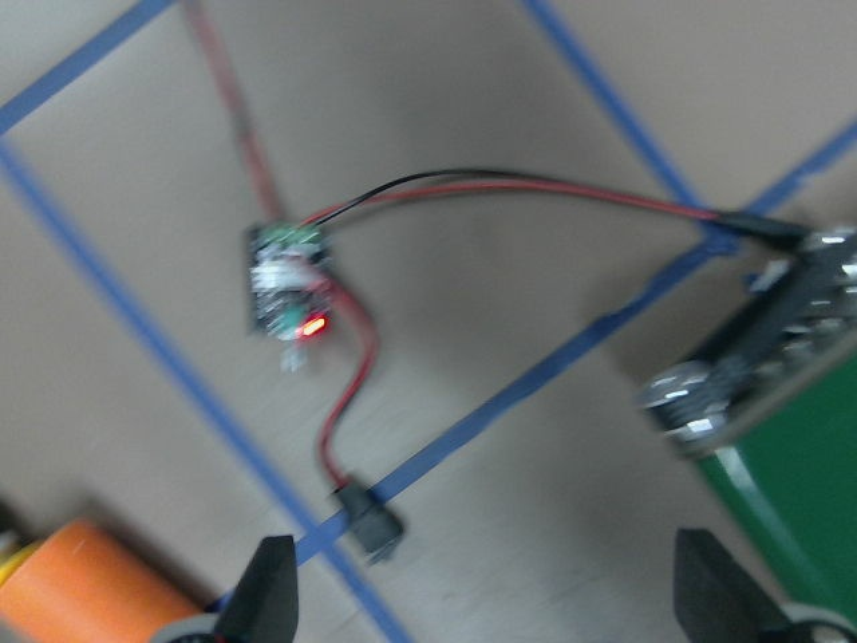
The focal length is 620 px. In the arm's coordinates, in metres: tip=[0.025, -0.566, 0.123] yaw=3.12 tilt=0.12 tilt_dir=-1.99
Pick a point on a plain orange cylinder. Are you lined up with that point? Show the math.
Plain orange cylinder: pixel (82, 590)
Where the gripper would land: (448, 449)
Gap right in the picture ≈ -0.154 m
Gap up in the picture ≈ -0.048 m
Picture right, in the arm's axes = (cos(yaw), sin(yaw)) = (cos(3.12), sin(3.12)) = (-1.000, 0.022)
Picture up, in the arm's axes = (-sin(yaw), cos(yaw)) = (-0.022, -1.000)
Move = gap right * picture right + gap up * picture up = -0.154 * (-1.000, 0.022) + (-0.048) * (-0.022, -1.000) = (0.155, 0.045) m
Goal = tip + move = (0.025, -0.566) + (0.155, 0.045) = (0.180, -0.521) m
Distance to move = sqrt(0.155^2 + 0.045^2) = 0.161 m
Lined up (within 0.02 m)? 0.161 >= 0.02, so no
